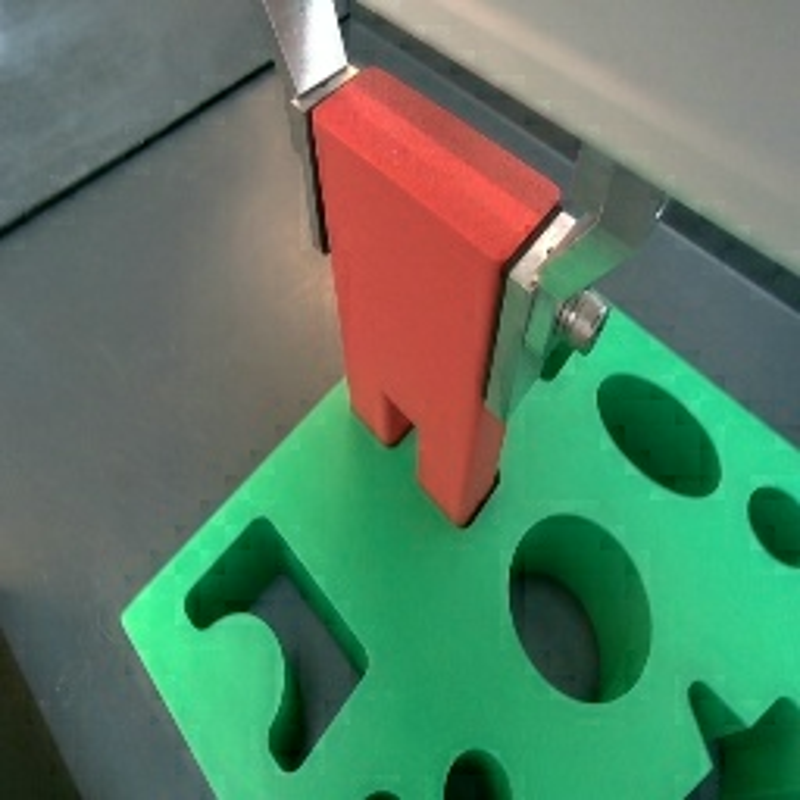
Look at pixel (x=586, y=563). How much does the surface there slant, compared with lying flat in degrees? about 89°
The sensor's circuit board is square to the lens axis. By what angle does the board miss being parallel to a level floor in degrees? about 34°
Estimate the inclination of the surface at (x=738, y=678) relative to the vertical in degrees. about 89°
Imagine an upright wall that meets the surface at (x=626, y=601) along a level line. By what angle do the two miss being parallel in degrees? about 1°
